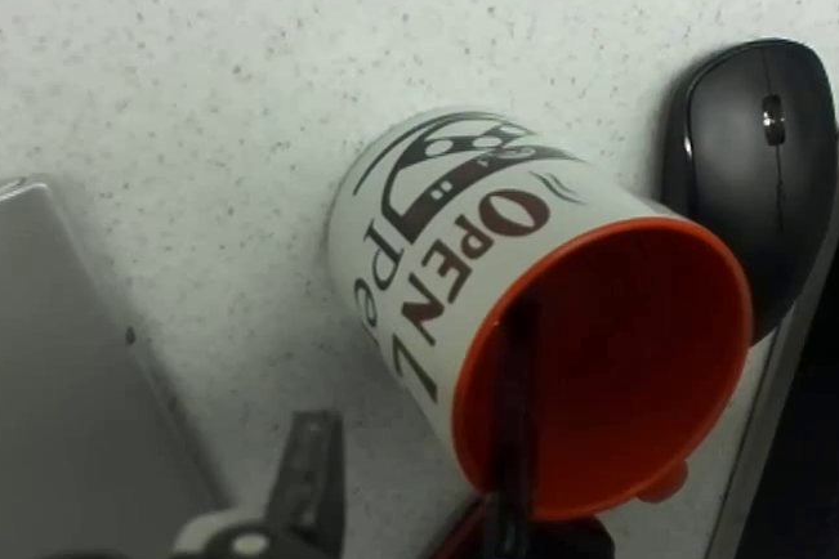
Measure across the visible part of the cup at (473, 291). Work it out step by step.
Real size: about 12.2 cm
Opposite edges: (331, 210), (710, 427)
Apparent size = sqrt((710 - 331)^2 + (427 - 210)^2) = 437 px
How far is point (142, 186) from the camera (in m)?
0.260
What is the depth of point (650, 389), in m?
0.260
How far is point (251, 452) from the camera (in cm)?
31.4
